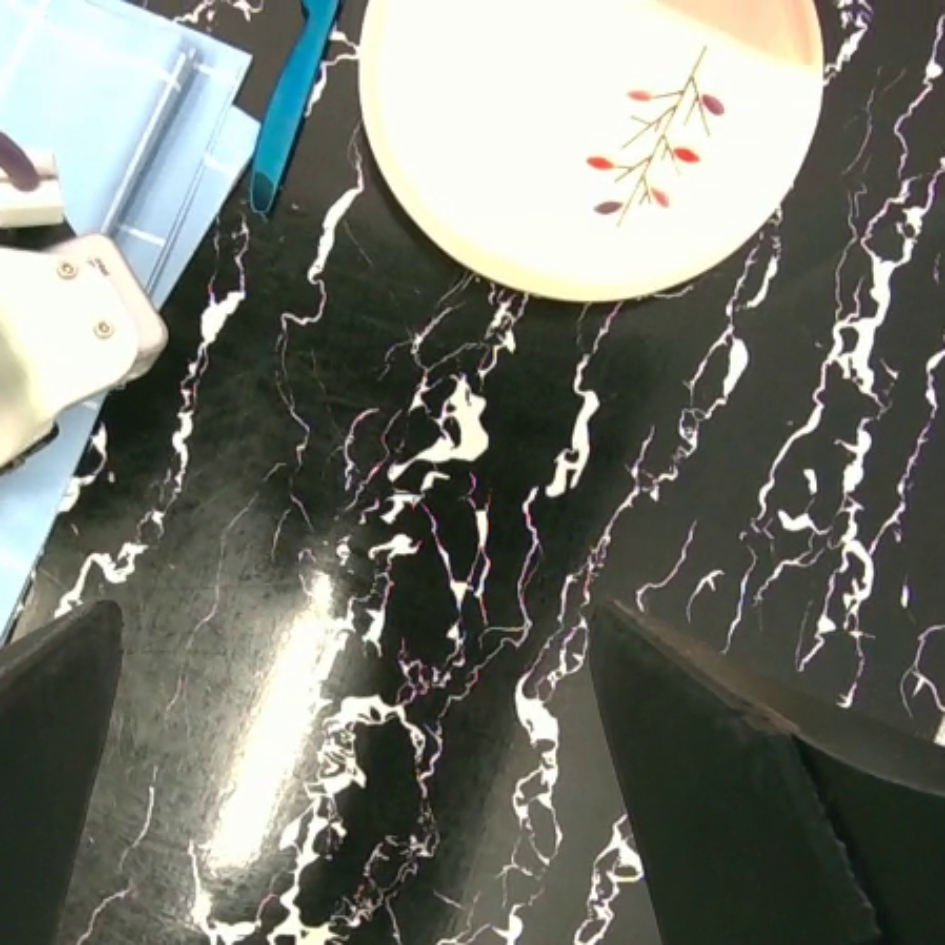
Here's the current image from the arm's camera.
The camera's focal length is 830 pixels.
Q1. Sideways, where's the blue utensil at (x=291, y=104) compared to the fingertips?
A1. 3.0cm to the left or so.

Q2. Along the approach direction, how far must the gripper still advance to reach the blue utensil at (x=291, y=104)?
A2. 31.1cm in the pointing direction.

